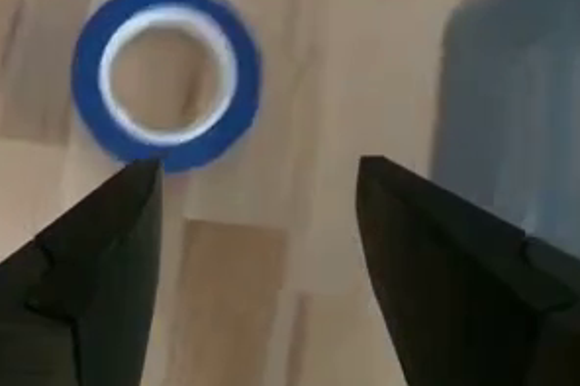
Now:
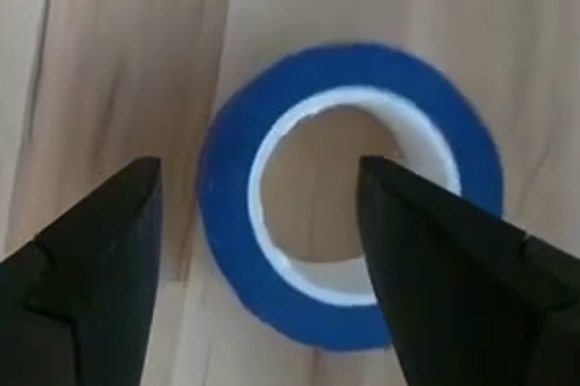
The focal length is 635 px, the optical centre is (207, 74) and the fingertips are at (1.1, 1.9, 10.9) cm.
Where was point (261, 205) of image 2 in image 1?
[108, 79]
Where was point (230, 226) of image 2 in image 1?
[88, 93]
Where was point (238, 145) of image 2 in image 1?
[94, 43]
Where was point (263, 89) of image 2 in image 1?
[111, 7]
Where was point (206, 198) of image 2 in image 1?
[75, 80]
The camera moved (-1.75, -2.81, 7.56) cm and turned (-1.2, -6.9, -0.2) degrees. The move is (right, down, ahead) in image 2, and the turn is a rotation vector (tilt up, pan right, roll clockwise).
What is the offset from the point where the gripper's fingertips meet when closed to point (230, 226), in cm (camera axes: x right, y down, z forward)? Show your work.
Same point in image 1: (88, 93)
Lens distortion: small
With the camera's turn undone = (88, 93) rotated by (1.2, 6.9, 0.2) degrees = (166, 79)
Disparity in y = 79 − 226 = -147 px
Pixels from centre = 79 − 74 = 5 px
Depth = (focal length × move down − pixels from centre × move ahead) ÷ disparity = (635 × (-2.81) − 5 × 7.56) ÷ (-147) = (-1784.35 − 37.8) ÷ (-147) = -1822.15 ÷ (-147) = 12.4 cm
Right of the camera = (x − centre x) × depth ÷ focal length = (230 − 207) × 12.4 ÷ 635 = 0.4 cm
Down from the camera = (y − centre y) × depth ÷ focal length = (226 − 74) × 12.4 ÷ 635 = 3.0 cm
From the fingertips = (right, down, depth) − fingertips = (0.4, 3.0, 12.4) − (1.1, 1.9, 10.9) = (-0.7, 1.1, 1.5) cm
Would closing now pinch that exact spot? maybe
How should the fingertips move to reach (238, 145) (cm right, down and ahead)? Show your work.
Same point in image 1: (94, 43)
Lens distortion: small
With the camera's turn undone = (94, 43) rotated by (1.2, 6.9, 0.2) degrees = (172, 30)
Disparity in y = 30 − 145 = -115 px
Pixels from centre = 30 − 74 = -44 px
Depth = (focal length × move down − pixels from centre × move ahead) ÷ disparity = (635 × (-2.81) − (-44) × 7.56) ÷ (-115) = (-1784.35 − (-332.64)) ÷ (-115) = -1451.71 ÷ (-115) = 12.6 cm
Right of the camera = (x − centre x) × depth ÷ focal length = (238 − 207) × 12.6 ÷ 635 = 0.6 cm
Down from the camera = (y − centre y) × depth ÷ focal length = (145 − 74) × 12.6 ÷ 635 = 1.4 cm
From the fingertips = (right, down, depth) − fingertips = (0.6, 1.4, 12.6) − (1.1, 1.9, 10.9) = (-0.5, -0.5, 1.7) cm
Would closing now pinch that exact spot? no
